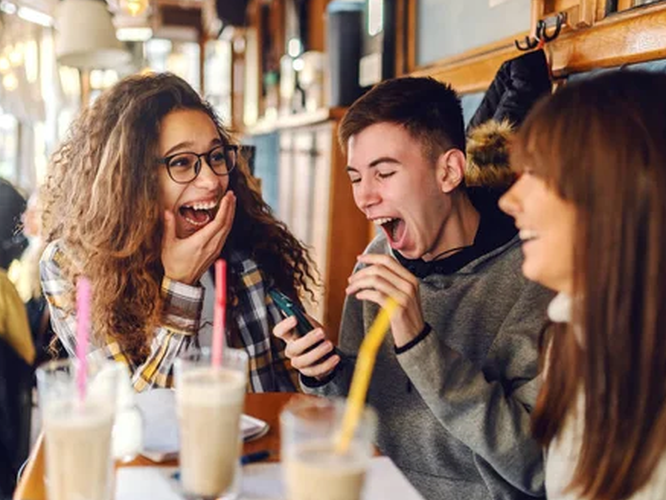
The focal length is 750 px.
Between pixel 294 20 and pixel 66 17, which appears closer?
pixel 66 17

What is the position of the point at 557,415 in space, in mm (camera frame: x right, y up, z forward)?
(355, -262, 1190)

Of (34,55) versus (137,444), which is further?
(34,55)

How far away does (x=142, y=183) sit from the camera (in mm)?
1880

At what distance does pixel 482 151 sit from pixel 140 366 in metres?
1.00

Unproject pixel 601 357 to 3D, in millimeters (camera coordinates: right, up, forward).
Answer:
(364, -146, 1017)

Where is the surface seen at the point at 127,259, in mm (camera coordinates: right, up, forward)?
(-508, -24, 1872)

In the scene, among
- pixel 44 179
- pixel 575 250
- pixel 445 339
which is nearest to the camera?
pixel 575 250

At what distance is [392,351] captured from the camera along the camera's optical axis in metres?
1.75

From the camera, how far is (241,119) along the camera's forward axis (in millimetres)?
9082

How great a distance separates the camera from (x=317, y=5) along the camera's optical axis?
536 centimetres

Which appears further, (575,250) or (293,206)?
(293,206)

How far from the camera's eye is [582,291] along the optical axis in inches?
40.1

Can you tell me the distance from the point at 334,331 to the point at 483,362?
281cm

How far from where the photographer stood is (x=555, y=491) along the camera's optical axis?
119cm

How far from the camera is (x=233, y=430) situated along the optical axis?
1.02 meters

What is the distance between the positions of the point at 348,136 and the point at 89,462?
44.0 inches

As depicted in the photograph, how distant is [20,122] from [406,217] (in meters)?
7.99

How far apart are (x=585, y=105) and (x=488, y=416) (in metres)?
0.60

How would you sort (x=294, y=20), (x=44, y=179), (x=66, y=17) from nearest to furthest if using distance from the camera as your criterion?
(x=44, y=179), (x=66, y=17), (x=294, y=20)

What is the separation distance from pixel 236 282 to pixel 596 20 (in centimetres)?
113

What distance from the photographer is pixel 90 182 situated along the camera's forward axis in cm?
200

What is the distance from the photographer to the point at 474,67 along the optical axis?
2.58 m
